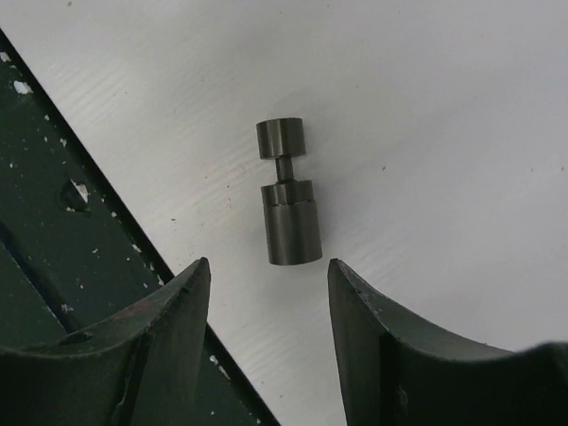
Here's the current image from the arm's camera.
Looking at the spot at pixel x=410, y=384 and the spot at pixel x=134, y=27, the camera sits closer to the spot at pixel x=410, y=384.
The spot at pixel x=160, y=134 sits 200 mm from the camera.
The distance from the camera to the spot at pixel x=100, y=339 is 72 mm.
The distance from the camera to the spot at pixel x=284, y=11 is 193 mm.
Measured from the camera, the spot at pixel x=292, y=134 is 180 mm away.
